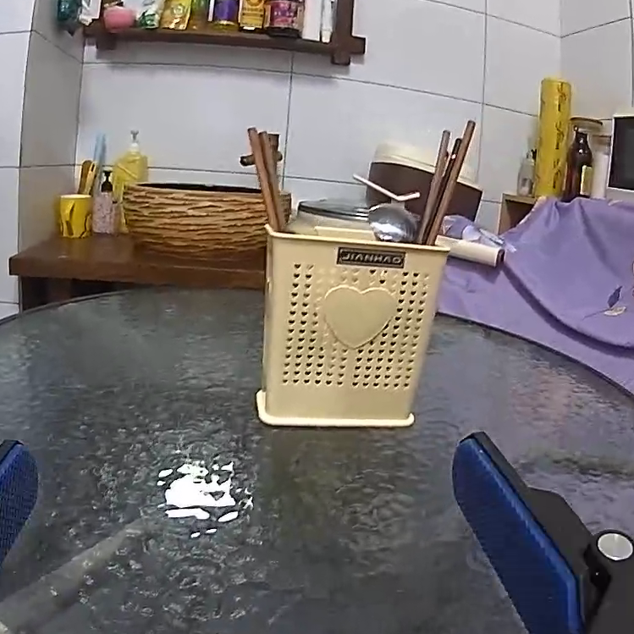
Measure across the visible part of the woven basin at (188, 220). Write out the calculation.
Actual size ≈ 14.4 cm
Edge pixels: (193, 255), (196, 184)
Size in the image = sqrt((196 - 193)^2 + (255 - 184)^2) = 71 px
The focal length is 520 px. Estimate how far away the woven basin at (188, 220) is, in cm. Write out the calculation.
Depth = focal length * actual size / size in the image = 520 * 14.4 / 71 = 105.5 cm
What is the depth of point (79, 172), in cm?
139.4
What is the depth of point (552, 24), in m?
1.325
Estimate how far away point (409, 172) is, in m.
1.198
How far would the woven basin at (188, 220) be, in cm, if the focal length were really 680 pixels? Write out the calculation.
Depth = focal length * actual size / size in the image = 680 * 14.4 / 71 = 137.9 cm
